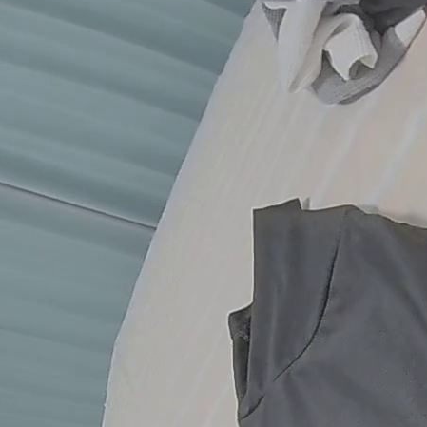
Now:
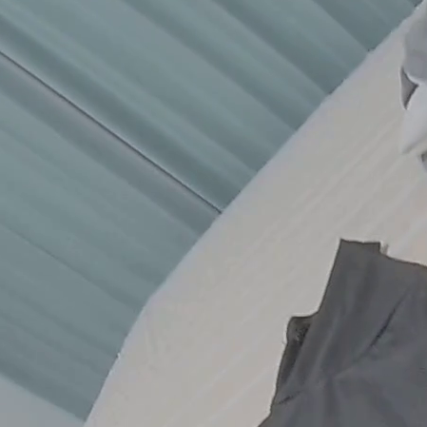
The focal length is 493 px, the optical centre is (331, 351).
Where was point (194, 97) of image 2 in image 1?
[91, 125]
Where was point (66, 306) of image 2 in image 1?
[42, 374]
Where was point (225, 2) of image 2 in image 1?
[89, 20]
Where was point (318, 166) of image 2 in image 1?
[226, 147]
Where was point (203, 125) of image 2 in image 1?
[110, 149]
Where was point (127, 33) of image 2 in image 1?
[4, 86]
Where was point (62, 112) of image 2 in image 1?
out of view
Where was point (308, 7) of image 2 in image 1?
out of view
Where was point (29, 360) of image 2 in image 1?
out of view
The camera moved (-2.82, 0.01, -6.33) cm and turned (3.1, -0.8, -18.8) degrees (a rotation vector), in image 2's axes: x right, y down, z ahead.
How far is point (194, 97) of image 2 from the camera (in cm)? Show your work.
Match in image 1: (91, 125)
Lens distortion: too large to triangulate
Estimated depth ≈ 153.5 cm
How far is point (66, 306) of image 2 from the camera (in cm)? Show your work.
Match in image 1: (42, 374)
Lens distortion: too large to triangulate
Estimated depth ≈ 214.8 cm
